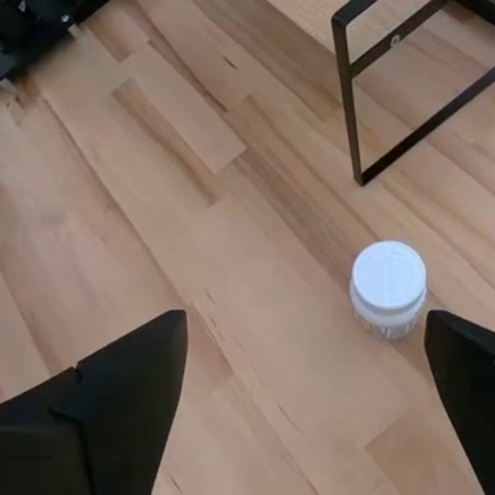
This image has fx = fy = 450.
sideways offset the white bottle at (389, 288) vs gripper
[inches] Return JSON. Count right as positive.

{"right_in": 2.4}

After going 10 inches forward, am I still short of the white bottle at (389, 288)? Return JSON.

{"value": false}

